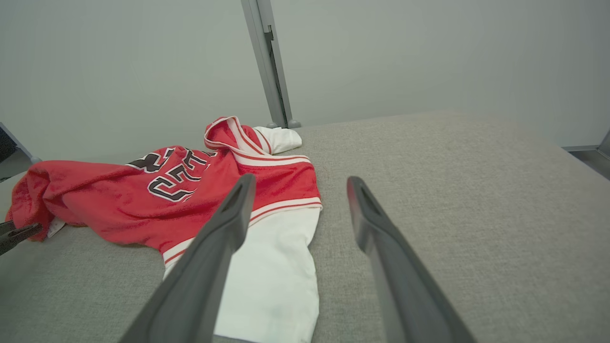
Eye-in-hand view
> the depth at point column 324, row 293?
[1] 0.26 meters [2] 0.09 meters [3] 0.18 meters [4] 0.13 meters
[3]
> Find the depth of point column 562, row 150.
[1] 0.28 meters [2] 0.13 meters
[1]
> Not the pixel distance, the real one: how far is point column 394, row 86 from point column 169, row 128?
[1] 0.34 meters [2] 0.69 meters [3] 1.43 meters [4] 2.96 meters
[2]
